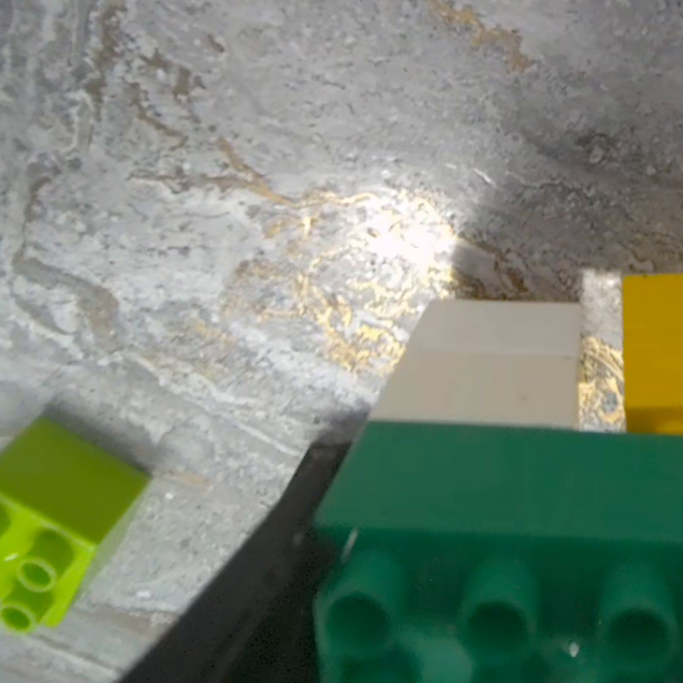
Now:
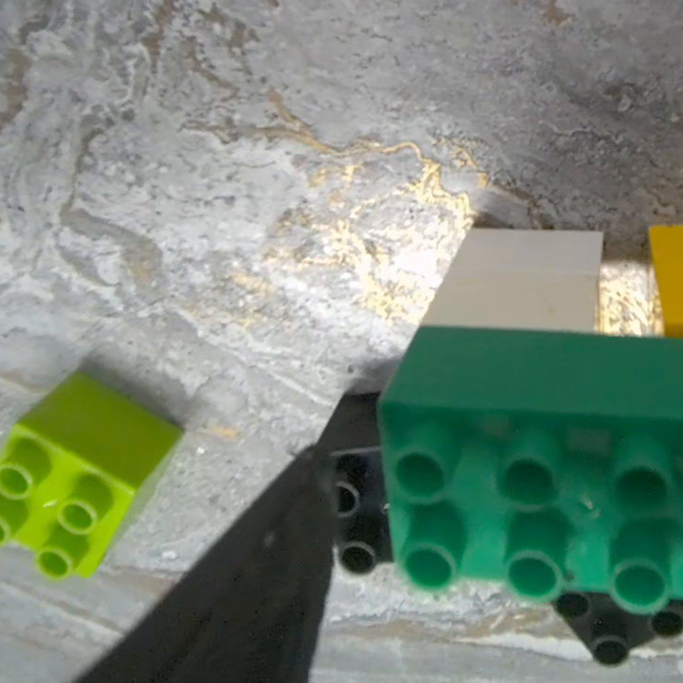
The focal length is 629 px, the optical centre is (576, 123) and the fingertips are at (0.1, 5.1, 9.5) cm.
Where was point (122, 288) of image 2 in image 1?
[80, 337]
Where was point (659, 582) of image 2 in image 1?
out of view
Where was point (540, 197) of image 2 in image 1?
[508, 251]
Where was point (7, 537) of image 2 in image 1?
out of view
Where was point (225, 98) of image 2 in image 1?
[173, 147]
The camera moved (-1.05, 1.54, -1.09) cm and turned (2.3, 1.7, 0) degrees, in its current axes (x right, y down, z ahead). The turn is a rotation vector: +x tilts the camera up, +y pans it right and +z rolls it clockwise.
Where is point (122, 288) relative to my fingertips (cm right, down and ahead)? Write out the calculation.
Match in image 1: (80, 337)
Lens distortion: small
Corrected for the turn = (80, 337) rotated by (-2.3, -1.7, 0) degrees = (41, 371)
Shift in y = 371 - 288 = 83 px
Pixels from centre = 371 - 123 = 248 px
Depth = (focal length * move down - pixels from centre * move ahead) / shift = (629 * 1.54 - 248 * (-1.09)) / 83 = (968.66 - (-270.32)) / 83 = 1238.98 / 83 = 14.9 cm
Right of the camera ≈ -10.8 cm
Down from the camera ≈ 3.7 cm
From the fingertips = (right, down, depth) - fingertips = (-10.8, 3.7, 14.9) - (0.1, 5.1, 9.5) = (-10.9, -1.4, 5.4) cm
Between the fingers? no
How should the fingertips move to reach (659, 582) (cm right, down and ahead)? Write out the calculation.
Match in image 1: out of view, so can't triangulate
Depth by eye ≈ 8.7 cm
Right of the camera ≈ 1.2 cm
Down from the camera ≈ 6.0 cm
From the fingertips = (right, down, depth) - fingertips = (1.2, 6.0, 8.7) - (0.1, 5.1, 9.5) = (1.1, 0.9, -0.8) cm
Between the fingers? yes
